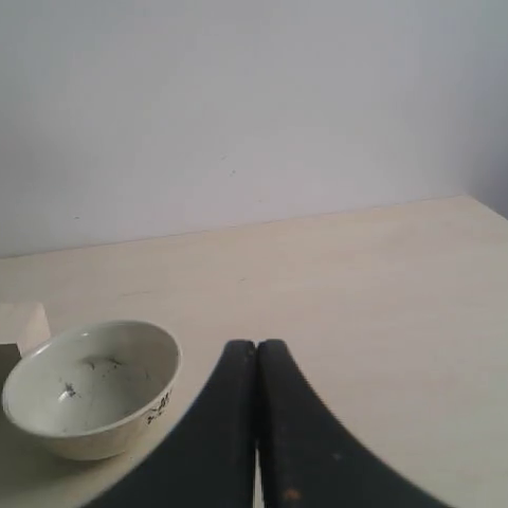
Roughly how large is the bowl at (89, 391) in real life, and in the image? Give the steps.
True span ≈ 12.3 cm
Edges: (39, 439), (153, 325)
Span in the image = √((153 − 39)² + (439 − 325)²) = 161 px
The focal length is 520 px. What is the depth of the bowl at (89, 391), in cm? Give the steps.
Depth = focal length × true span / span in the image = 520 × 12.3 / 161 = 39.7 cm
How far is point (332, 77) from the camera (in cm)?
64.0
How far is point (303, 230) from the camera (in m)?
0.693
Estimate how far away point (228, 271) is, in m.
0.606
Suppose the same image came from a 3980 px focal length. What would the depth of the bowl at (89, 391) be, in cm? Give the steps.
Depth = focal length × true span / span in the image = 3980 × 12.3 / 161 = 304.1 cm
